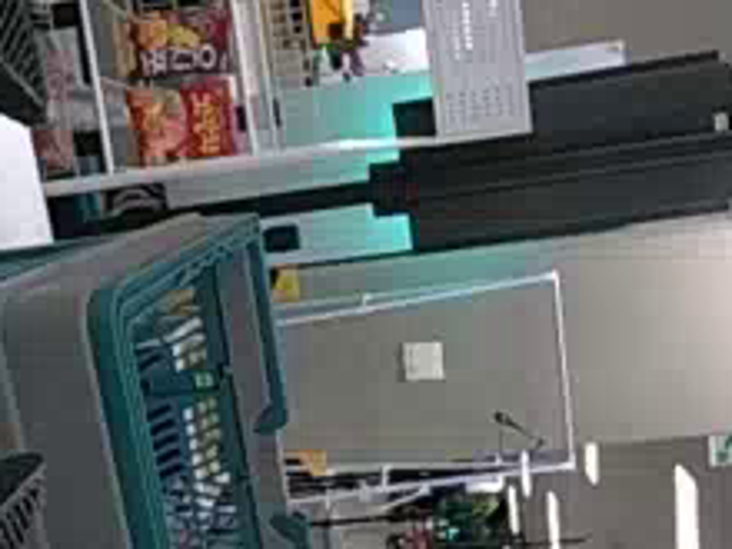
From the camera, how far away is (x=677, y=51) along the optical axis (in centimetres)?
382.4

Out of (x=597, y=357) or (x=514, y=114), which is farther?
(x=597, y=357)

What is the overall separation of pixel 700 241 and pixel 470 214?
104.1cm

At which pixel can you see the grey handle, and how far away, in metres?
(78, 514), 0.285 metres

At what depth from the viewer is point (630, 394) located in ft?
7.752

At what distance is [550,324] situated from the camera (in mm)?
2322

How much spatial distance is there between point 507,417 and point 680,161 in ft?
3.249

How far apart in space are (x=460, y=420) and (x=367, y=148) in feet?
4.234

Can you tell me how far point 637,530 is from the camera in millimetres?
4629

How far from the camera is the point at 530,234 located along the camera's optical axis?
5.436ft

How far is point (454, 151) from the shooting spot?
1527 millimetres

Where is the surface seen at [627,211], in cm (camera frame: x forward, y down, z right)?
(161.4, -13.8, 57.0)

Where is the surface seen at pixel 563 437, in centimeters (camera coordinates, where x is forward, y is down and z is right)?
(228.5, 51.3, 61.7)

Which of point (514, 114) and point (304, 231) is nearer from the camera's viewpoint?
point (514, 114)

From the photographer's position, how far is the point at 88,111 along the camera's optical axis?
1.655m

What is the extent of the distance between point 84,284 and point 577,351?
2.222 m

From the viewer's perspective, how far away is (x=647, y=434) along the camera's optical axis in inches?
93.80
